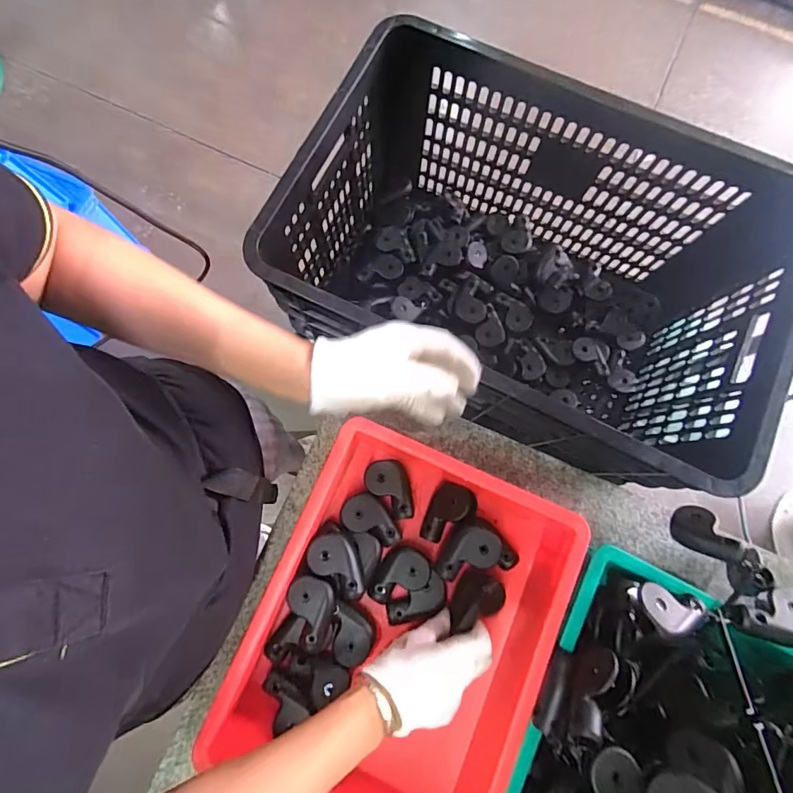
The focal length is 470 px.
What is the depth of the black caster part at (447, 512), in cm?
52.8
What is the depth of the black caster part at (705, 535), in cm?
48.9
